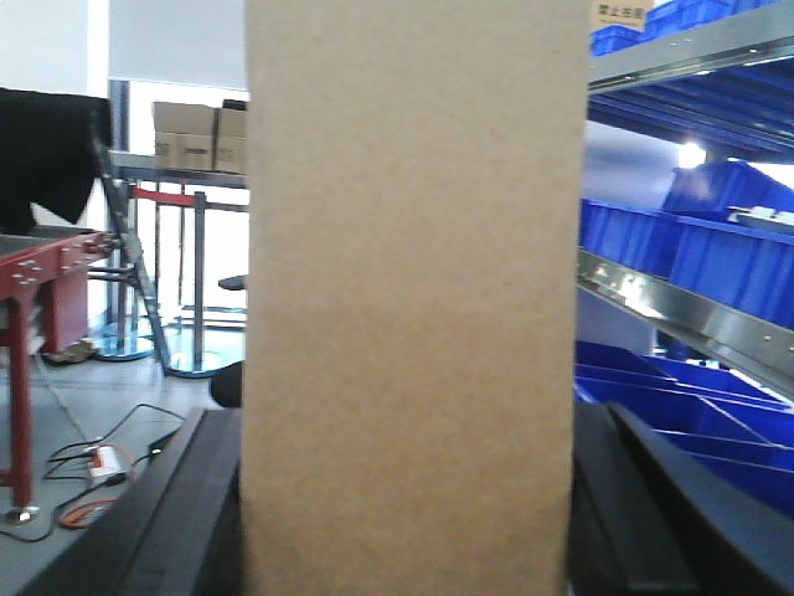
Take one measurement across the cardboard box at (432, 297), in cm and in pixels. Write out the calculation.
True span ≈ 4.7 cm
Edges: (249, 296), (575, 299)
Span in pixels = √((575 - 249)² + (299 - 296)²) = 326 px
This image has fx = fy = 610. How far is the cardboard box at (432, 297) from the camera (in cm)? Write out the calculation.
Distance from the camera = focal length × true span / span in pixels = 610 × 4.7 / 326 = 8.8 cm
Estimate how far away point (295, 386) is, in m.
0.09
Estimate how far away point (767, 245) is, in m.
0.98
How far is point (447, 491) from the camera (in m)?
0.09
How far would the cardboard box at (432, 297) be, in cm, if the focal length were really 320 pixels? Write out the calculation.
Distance from the camera = focal length × true span / span in pixels = 320 × 4.7 / 326 = 4.6 cm
